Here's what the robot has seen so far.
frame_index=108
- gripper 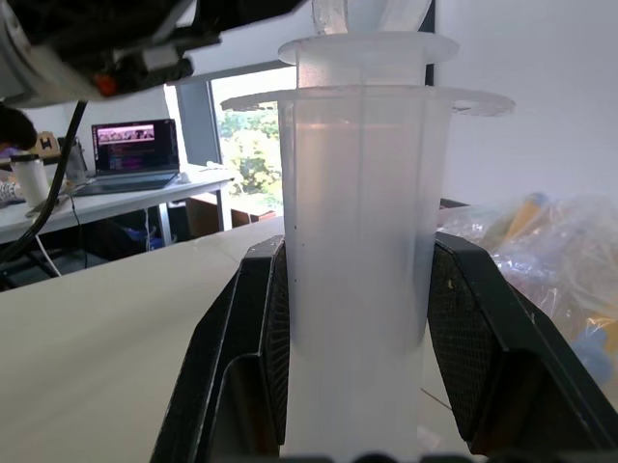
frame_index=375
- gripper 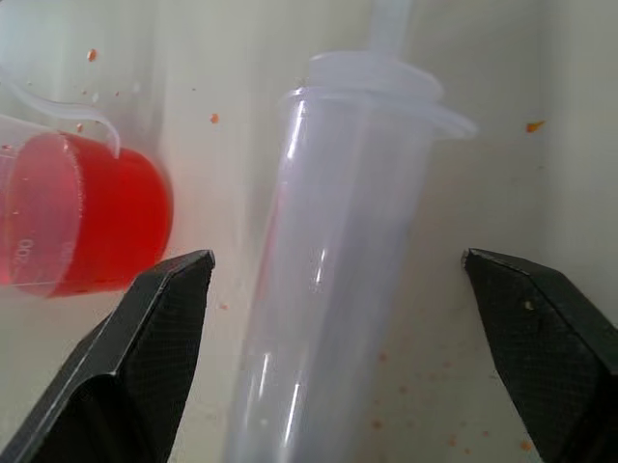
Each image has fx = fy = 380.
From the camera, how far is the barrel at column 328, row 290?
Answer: About 88 mm.
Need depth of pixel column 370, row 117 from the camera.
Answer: About 85 mm.
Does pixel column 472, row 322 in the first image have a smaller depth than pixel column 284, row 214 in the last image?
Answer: Yes.
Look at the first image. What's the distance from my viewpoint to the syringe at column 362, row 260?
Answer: About 79 mm.
